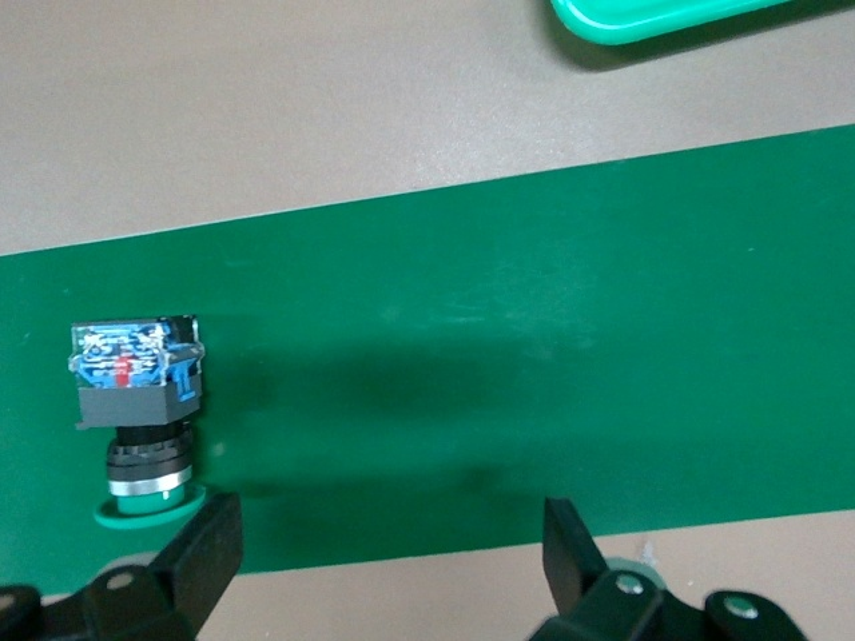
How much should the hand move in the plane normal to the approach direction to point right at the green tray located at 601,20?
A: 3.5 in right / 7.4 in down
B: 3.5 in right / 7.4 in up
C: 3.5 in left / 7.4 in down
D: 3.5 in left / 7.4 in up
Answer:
B
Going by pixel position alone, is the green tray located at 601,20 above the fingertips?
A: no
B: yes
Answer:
B
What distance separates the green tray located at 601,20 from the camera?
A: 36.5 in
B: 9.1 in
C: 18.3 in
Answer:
B
